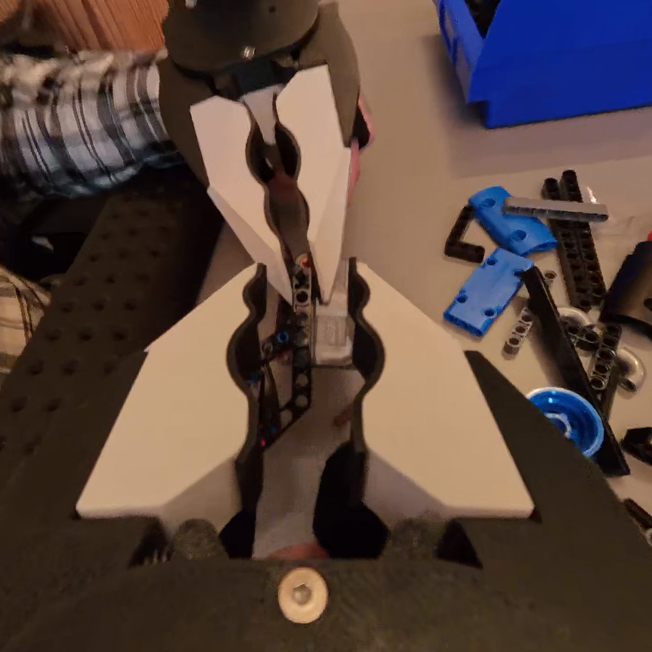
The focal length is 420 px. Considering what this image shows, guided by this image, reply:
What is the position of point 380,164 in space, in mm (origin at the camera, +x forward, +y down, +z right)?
(319, -126, 42)

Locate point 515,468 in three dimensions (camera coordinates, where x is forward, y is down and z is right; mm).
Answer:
(71, 23, 31)

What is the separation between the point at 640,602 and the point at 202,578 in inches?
2.16

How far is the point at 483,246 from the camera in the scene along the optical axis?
0.812 feet

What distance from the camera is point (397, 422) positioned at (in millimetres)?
78

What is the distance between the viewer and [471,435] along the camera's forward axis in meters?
0.077

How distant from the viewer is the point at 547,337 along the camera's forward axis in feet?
0.720

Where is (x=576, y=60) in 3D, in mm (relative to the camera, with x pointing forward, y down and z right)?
(272, -174, 163)

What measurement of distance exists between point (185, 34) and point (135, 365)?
171 millimetres

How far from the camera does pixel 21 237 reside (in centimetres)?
48.9

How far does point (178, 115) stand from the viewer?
181 mm

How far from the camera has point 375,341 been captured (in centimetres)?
9.8

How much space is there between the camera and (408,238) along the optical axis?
0.272 meters

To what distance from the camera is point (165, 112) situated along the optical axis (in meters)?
0.182
